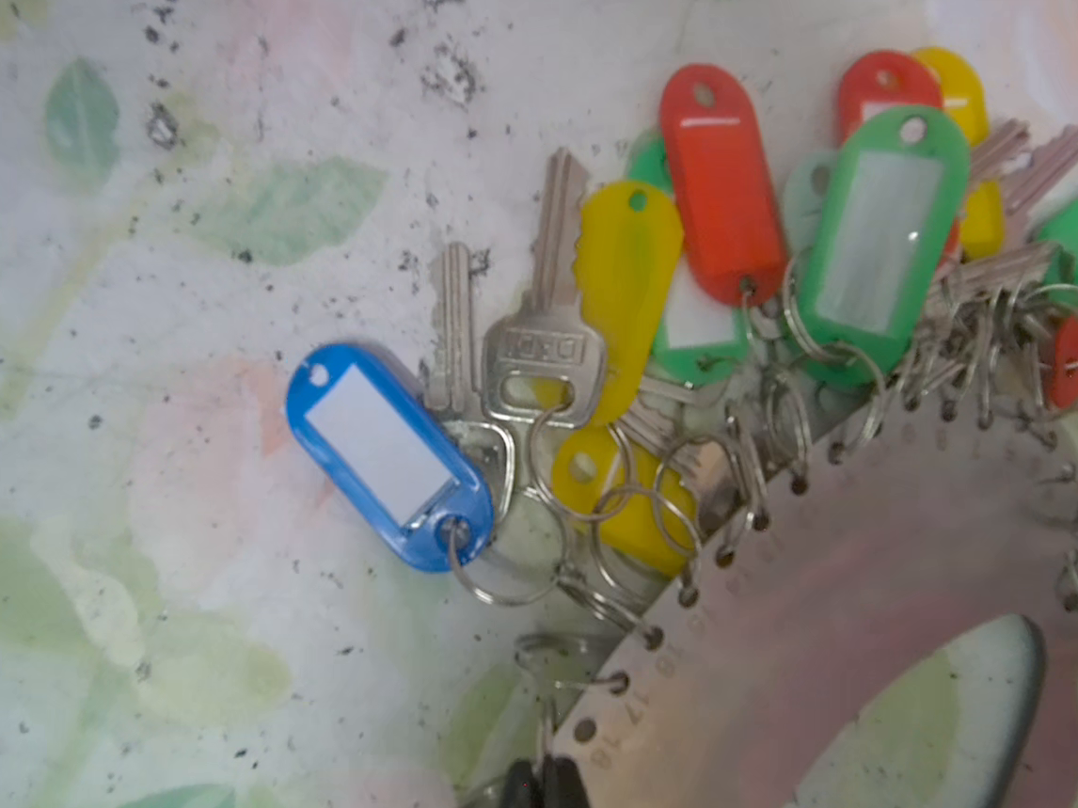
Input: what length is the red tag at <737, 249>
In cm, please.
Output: 4.5 cm
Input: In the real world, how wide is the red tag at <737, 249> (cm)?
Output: 2.0 cm
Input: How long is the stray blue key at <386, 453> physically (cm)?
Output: 4.8 cm
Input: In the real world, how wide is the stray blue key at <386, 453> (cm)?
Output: 2.1 cm
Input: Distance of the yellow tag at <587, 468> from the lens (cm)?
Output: 13.1 cm
